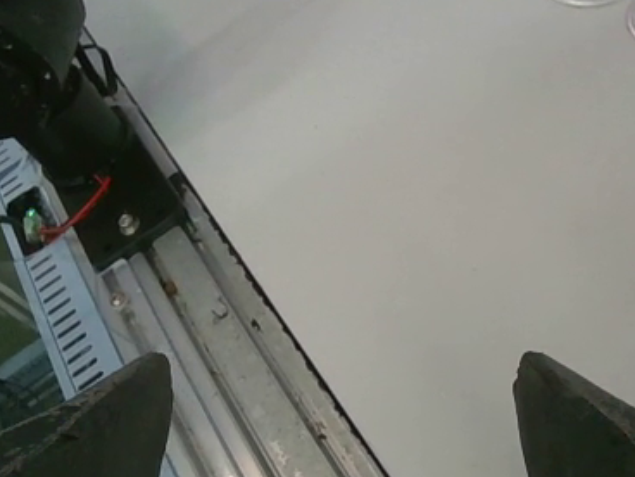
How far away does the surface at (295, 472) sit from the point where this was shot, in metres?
0.332
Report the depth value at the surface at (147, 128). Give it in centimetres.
51.3
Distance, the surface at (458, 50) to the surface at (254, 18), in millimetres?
175
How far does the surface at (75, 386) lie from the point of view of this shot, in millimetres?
403
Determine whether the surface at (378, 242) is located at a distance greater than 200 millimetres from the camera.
Yes.
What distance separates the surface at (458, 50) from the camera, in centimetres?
46.0
